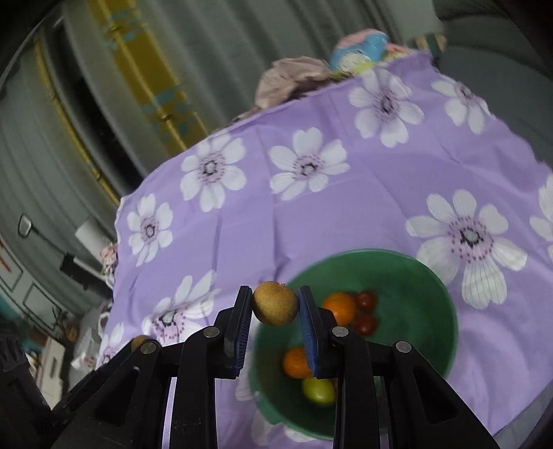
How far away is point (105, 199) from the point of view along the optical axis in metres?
0.99

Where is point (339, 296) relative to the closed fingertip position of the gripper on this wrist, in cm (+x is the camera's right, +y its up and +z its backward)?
(7.5, -3.3, -10.8)

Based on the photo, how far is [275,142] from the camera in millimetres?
559

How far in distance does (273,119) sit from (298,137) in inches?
3.44

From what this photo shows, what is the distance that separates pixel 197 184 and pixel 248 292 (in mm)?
568

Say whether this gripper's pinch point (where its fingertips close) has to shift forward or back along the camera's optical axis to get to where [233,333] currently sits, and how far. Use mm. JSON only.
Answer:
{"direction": "back", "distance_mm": 52}

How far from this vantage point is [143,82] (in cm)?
64.7

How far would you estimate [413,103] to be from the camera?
39.8 centimetres

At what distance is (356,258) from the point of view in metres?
0.23

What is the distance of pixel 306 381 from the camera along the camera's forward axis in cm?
18.8

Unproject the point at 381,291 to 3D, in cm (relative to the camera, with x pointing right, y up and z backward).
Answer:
(12.8, -6.6, -23.0)

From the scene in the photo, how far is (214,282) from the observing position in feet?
1.34

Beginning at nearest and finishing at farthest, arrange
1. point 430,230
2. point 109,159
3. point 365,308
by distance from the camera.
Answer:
point 365,308
point 430,230
point 109,159

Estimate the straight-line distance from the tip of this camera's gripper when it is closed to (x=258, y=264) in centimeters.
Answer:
24.9

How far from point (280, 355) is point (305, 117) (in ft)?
1.80

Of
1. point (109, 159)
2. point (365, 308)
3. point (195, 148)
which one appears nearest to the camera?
point (365, 308)

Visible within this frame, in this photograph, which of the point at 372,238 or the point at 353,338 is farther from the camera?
the point at 372,238

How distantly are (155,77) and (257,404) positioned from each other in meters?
1.19

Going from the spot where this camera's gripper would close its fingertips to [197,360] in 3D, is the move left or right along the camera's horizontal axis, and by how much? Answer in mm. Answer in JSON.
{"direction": "left", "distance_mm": 27}

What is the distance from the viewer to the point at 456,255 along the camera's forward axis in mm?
225

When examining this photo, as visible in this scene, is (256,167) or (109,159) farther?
(109,159)

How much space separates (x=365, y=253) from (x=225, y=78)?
0.99 metres

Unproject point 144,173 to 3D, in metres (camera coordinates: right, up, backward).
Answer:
(-0.664, 0.322, -0.899)

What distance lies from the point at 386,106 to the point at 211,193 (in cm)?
55.8

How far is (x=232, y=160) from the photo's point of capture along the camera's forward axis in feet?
1.89

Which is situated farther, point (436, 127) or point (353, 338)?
point (436, 127)

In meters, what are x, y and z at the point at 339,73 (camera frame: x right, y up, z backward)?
(0.185, 0.475, -0.465)
